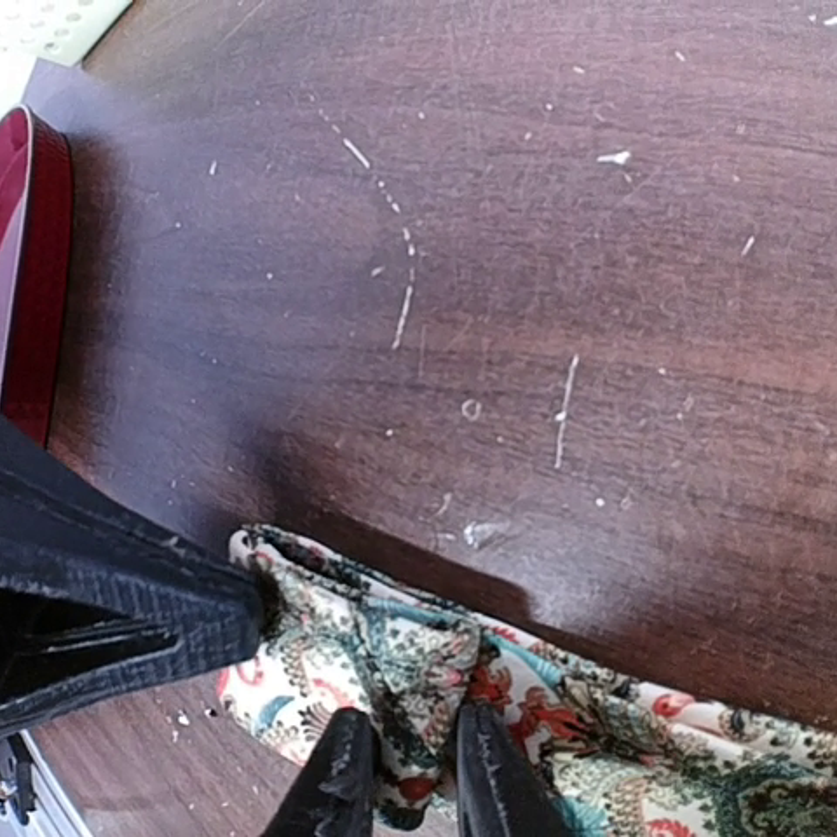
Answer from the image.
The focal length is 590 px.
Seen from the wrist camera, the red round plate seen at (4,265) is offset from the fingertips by 10.3 in to the left.
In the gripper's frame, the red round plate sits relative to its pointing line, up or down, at 2.0 in up.
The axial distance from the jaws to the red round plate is 10.4 in.
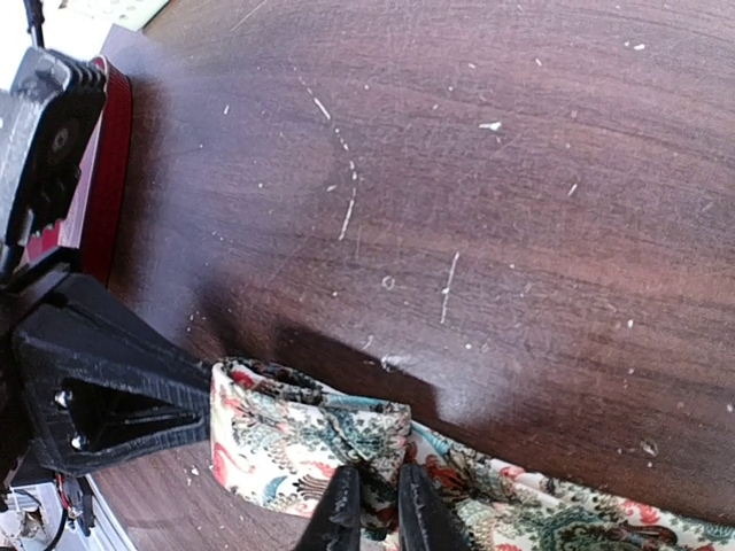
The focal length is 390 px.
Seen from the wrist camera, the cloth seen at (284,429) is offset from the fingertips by 1.0 in to the left.
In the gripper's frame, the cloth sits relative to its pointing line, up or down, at 0.5 in up.
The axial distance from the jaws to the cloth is 0.2 in.
